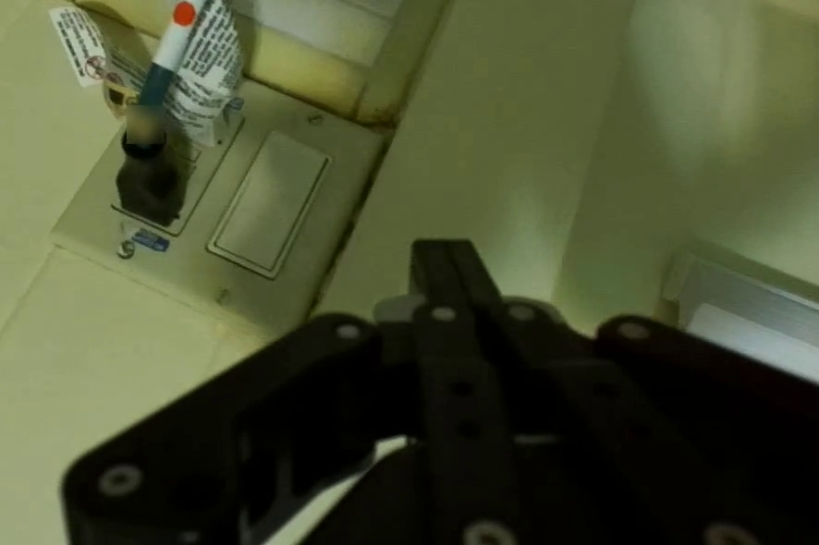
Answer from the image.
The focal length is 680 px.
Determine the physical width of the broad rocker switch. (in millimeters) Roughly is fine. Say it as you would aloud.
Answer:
thirty-two millimetres
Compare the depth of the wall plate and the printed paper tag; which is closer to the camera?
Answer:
the printed paper tag
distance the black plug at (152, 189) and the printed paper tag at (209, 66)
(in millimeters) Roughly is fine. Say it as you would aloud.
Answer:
fifty-five millimetres
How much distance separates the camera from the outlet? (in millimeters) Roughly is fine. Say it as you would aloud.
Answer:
three hundred two millimetres
